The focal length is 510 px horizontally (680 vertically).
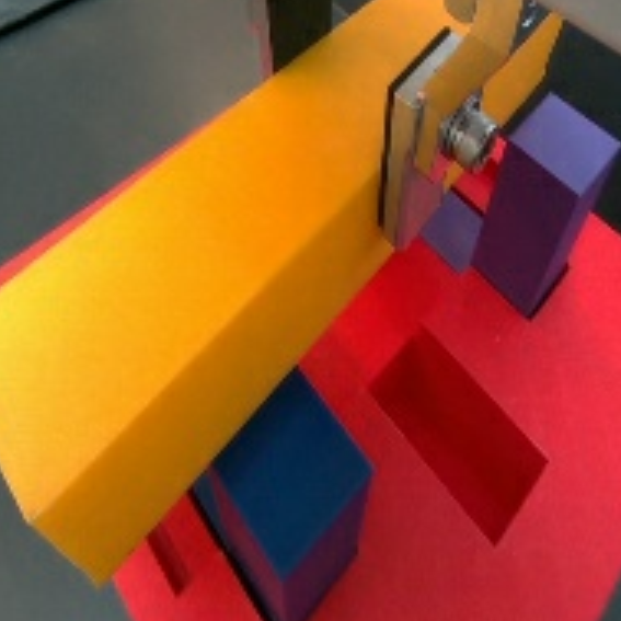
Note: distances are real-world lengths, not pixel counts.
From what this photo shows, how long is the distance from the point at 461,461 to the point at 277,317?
5.81 inches

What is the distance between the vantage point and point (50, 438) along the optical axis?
9.0cm

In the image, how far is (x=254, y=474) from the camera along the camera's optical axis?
0.127 m

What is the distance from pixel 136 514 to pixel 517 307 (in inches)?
6.49

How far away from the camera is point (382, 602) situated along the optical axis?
16.5 cm

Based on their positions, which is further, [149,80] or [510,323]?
[149,80]

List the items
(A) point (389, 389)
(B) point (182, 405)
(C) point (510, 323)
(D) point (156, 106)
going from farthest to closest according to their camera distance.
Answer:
(D) point (156, 106)
(A) point (389, 389)
(C) point (510, 323)
(B) point (182, 405)

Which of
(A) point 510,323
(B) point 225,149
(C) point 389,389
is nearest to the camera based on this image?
(B) point 225,149

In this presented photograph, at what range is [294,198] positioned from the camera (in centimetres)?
11.5

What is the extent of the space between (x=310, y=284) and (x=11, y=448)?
0.208ft

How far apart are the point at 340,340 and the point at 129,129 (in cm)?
20.3

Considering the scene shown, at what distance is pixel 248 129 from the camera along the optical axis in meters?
0.125

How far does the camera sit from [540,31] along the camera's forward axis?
16.7cm

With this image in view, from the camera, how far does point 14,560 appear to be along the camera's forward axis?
0.729ft

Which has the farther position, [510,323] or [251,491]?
[510,323]

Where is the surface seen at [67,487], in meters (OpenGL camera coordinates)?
(-0.040, -0.022, -0.086)

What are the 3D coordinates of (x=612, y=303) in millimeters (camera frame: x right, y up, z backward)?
(129, 2, -215)

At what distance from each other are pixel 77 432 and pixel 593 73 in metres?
0.293

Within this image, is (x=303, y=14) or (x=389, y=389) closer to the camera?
(x=303, y=14)

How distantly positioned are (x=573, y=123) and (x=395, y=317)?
0.297 ft

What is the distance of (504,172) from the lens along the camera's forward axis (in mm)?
188

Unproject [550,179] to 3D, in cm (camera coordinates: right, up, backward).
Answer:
(8.3, 3.4, -17.4)

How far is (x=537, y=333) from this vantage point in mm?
208
